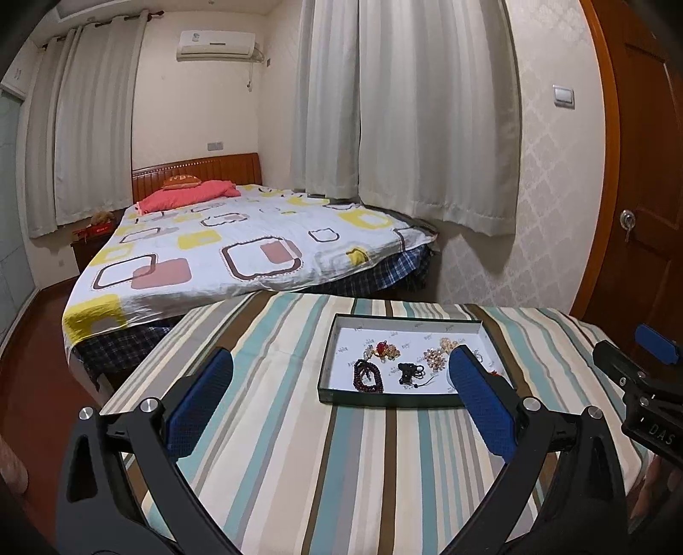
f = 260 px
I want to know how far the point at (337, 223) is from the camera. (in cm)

115.9 cm

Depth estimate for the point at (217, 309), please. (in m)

0.604 m

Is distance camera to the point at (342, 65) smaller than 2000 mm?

yep

